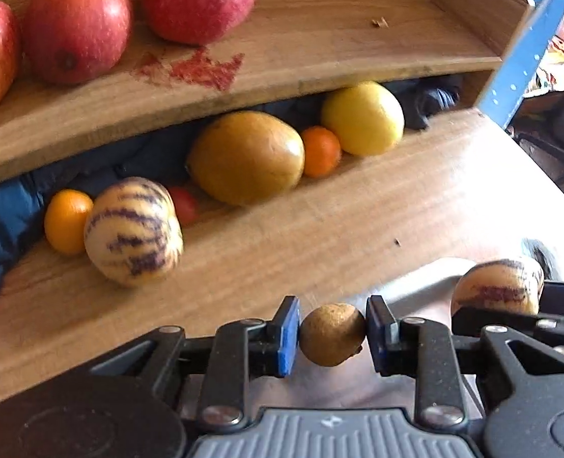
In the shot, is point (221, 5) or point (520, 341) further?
point (221, 5)

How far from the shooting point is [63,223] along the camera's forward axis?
182mm

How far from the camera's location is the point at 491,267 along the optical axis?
0.151 m

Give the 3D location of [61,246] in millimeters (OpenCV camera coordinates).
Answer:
(-125, 11, 186)

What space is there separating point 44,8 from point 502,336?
238 millimetres

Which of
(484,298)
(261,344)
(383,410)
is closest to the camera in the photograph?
(383,410)

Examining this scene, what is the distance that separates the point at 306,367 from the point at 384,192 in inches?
5.43

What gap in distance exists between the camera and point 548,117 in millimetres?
1488

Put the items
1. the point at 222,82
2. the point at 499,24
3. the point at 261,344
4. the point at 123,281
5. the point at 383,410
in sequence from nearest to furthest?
the point at 383,410 < the point at 261,344 < the point at 123,281 < the point at 222,82 < the point at 499,24

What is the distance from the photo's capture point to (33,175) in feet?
0.568

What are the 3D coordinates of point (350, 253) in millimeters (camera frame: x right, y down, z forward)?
(42, 15, 229)

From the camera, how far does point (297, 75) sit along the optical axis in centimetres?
21.4

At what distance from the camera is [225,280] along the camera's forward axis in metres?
0.208

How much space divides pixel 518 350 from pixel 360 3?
0.316m

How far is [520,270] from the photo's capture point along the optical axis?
14.3 cm

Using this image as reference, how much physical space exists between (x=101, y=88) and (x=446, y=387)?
0.208 meters

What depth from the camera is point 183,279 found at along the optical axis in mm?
205

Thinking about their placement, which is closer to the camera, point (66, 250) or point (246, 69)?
point (66, 250)

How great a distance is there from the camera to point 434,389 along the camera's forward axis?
6.7 centimetres

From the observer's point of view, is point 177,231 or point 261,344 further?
point 177,231

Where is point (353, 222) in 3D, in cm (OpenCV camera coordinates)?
(4.6, -0.4, 24.2)

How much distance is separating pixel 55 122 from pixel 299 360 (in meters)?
0.176

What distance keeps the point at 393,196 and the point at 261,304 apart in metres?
0.124
